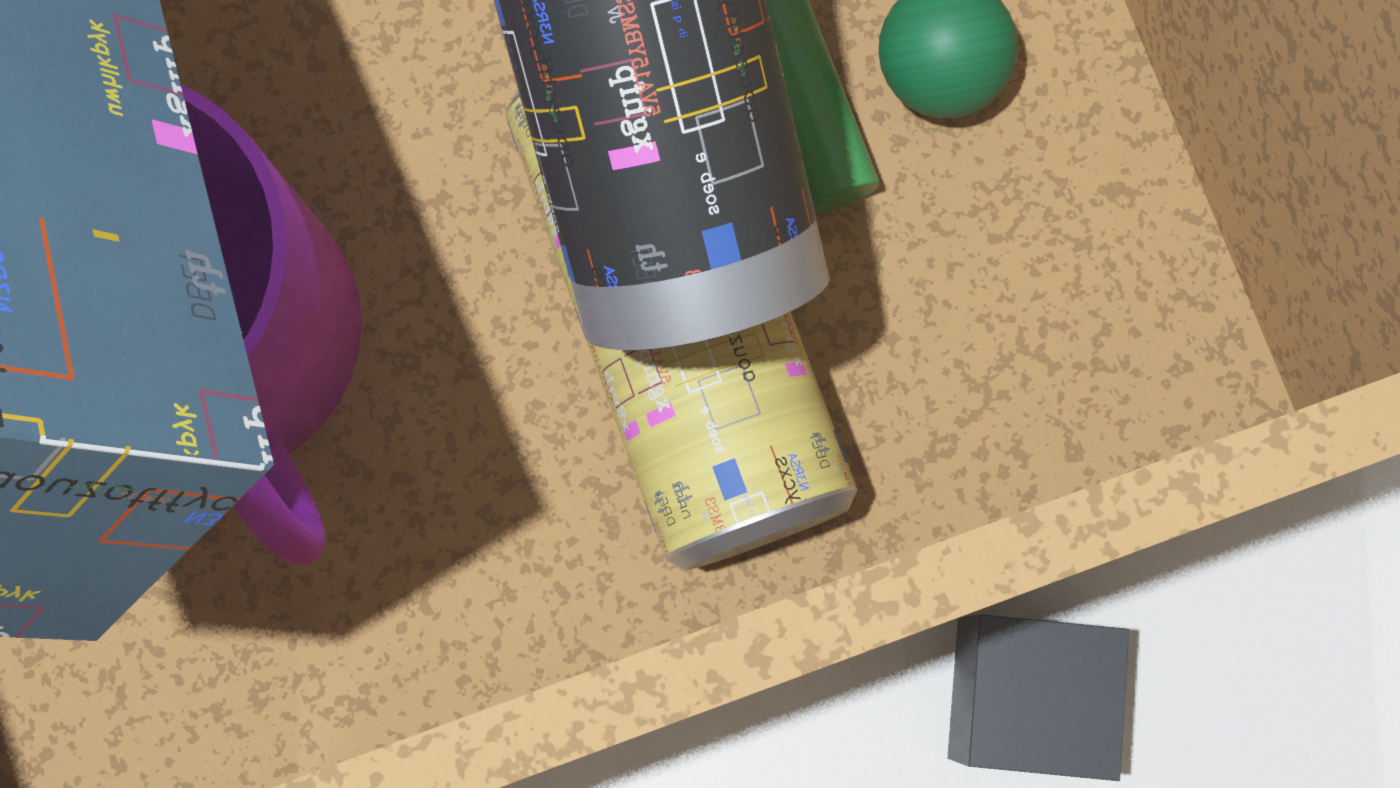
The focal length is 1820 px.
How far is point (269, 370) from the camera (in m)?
0.428
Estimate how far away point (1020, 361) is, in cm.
50.7
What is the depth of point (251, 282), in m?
0.504
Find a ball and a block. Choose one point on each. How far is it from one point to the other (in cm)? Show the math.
Ball: pixel (947, 54), depth ≈ 48.2 cm
Block: pixel (1039, 696), depth ≈ 45.9 cm
Difference in the image plane ≈ 16.7 cm
Depth difference = 48.2 − 45.9 = 2.3 cm
Total distance = √(difference in the image plane² + depth difference²) = √(16.7² + 2.3²) = 16.9 cm
